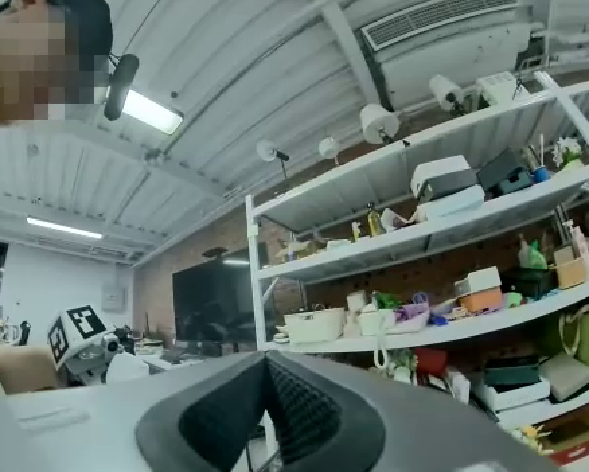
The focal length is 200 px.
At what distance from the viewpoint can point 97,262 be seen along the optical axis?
10.602 feet

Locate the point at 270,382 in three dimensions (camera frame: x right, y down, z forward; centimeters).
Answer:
(-1.1, 8.0, 9.4)

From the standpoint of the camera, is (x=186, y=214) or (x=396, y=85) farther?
(x=186, y=214)

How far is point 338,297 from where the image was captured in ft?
4.76

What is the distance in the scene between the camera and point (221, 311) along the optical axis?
1.44 metres

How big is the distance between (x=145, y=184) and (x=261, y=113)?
64.30 inches

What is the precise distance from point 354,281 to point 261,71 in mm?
1678

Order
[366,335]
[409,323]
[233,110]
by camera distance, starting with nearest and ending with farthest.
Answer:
[409,323] < [366,335] < [233,110]

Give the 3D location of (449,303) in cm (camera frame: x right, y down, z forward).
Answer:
(73.6, 29.9, 81.8)

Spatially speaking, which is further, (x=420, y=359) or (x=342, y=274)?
(x=342, y=274)

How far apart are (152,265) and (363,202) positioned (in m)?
3.81

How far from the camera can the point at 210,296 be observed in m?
1.52

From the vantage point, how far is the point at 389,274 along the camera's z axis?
130.6 cm

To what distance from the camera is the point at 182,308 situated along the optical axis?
165.3cm

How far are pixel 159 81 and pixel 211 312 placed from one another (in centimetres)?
183.8

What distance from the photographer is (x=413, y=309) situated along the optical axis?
0.76m

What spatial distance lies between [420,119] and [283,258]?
1.55m

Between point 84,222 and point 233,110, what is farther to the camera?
point 84,222

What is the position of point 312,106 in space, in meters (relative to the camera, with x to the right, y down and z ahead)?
(0.180, -1.144, 1.666)

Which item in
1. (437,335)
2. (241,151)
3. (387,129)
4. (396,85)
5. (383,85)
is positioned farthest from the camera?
(241,151)

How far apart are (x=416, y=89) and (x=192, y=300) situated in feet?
8.11

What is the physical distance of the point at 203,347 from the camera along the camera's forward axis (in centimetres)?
194.1

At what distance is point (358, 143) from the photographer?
170.1 centimetres
